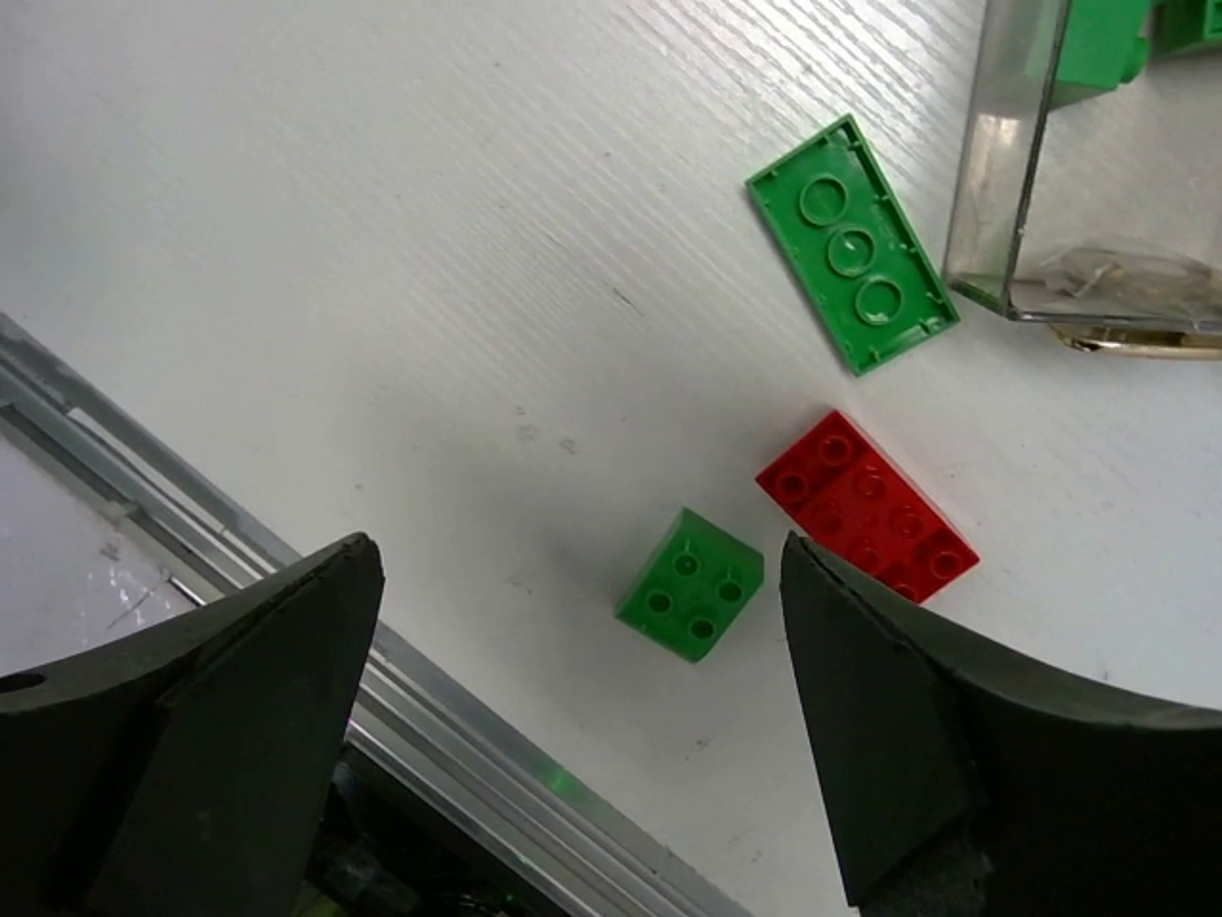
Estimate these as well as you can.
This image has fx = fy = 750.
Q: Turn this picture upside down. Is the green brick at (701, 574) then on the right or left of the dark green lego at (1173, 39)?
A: right
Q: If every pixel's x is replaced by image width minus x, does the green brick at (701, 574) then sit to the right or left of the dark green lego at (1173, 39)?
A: right
